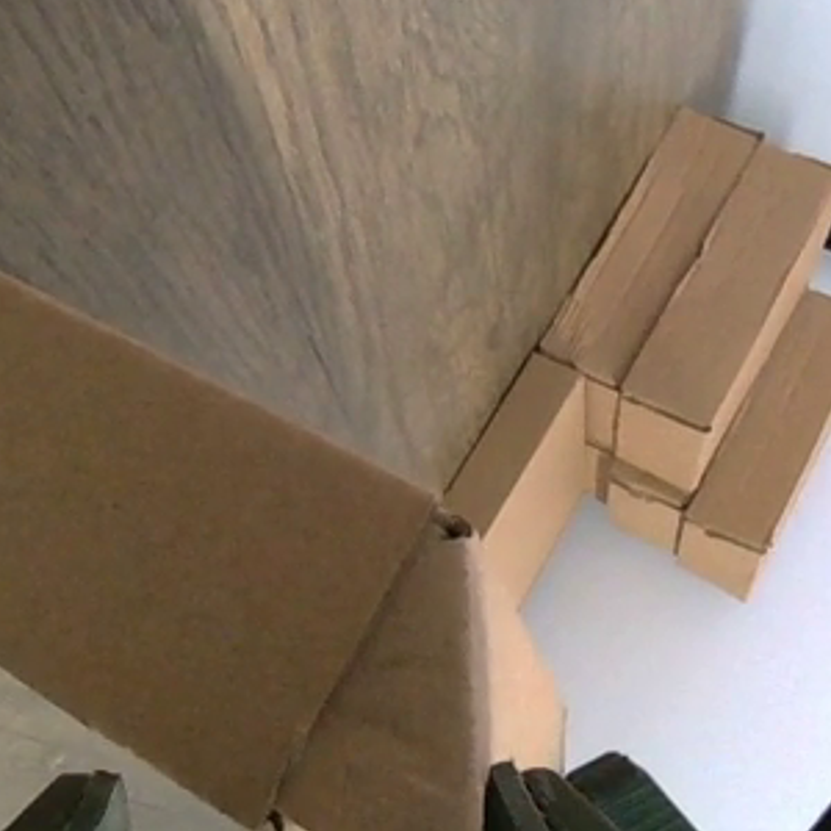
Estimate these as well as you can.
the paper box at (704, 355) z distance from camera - 59.5 centimetres.
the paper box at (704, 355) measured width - 5.8 centimetres.
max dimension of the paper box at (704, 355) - 20.1 centimetres.
